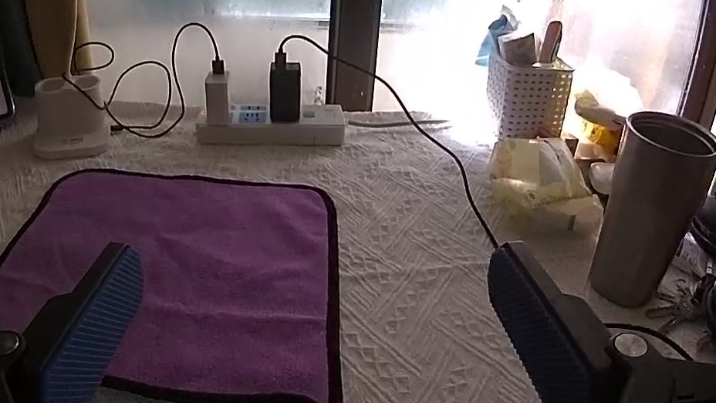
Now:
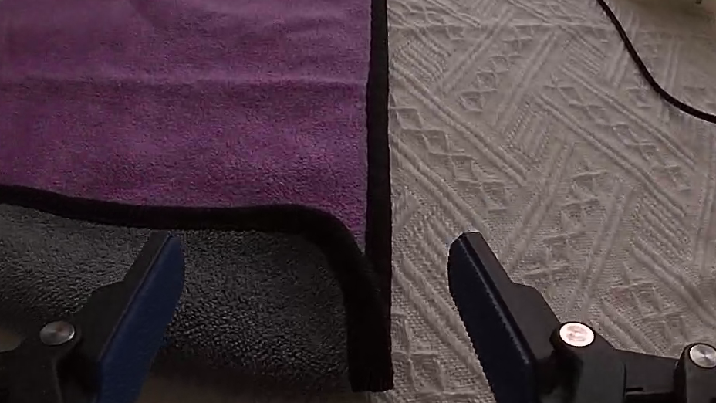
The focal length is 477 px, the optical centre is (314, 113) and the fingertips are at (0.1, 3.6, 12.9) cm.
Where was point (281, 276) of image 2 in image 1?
out of view
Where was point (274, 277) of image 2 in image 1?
out of view
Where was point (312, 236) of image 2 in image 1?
out of view
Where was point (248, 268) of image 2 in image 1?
out of view
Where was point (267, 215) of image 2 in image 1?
[273, 398]
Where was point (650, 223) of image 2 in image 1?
[501, 394]
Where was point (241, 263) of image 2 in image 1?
out of view
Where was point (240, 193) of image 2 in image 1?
[256, 386]
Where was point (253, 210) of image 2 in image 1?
[264, 395]
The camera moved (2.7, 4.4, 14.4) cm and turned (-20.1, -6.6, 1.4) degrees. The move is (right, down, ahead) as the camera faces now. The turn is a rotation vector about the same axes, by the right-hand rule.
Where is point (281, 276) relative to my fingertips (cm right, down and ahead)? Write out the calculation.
In image 1: out of view, so can't triangulate
Estimated depth ≈ 13.9 cm
Right of the camera ≈ -1.0 cm
Down from the camera ≈ 5.0 cm
Offset = (right, down, depth) - fingertips = (-1.0, 5.0, 13.9) - (0.1, 3.6, 12.9) = (-1.1, 1.4, 1.0) cm
If I closed now, would that point be between the fingertips? maybe
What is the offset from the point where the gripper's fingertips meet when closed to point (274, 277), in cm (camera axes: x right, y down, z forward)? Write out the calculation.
In image 1: out of view, so can't triangulate
Estimated depth ≈ 14.0 cm
Right of the camera ≈ -1.2 cm
Down from the camera ≈ 5.0 cm
Offset = (right, down, depth) - fingertips = (-1.2, 5.0, 14.0) - (0.1, 3.6, 12.9) = (-1.3, 1.4, 1.1) cm
If I closed now, would that point be between the fingertips? maybe
